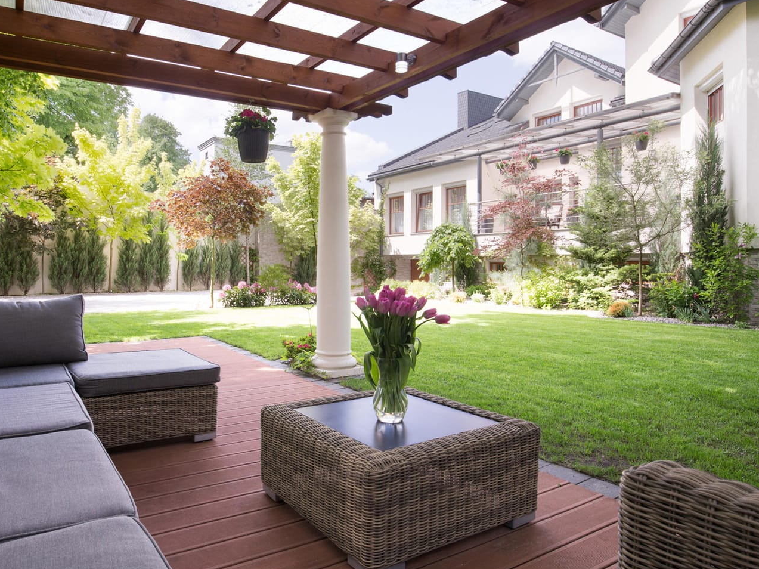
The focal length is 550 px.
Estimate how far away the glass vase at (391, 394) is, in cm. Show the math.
Endpoints: (393, 358), (388, 423)
Physical span ≈ 28.7 cm
Apparent span = √((393 - 388)² + (423 - 358)²) = 65 px
Depth = focal length · physical span / apparent span = 550 · 28.7 / 65 = 242.8 cm
